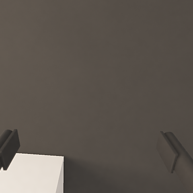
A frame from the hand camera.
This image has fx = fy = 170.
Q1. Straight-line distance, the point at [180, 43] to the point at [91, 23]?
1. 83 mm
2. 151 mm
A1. 1

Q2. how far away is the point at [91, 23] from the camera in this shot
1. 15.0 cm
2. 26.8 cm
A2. 1

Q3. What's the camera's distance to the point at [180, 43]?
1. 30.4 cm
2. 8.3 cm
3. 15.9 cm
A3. 3

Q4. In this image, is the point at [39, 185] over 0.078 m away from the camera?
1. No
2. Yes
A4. 2

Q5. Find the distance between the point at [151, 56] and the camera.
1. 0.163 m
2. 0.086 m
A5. 1

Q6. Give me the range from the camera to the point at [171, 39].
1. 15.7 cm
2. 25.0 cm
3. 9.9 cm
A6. 1

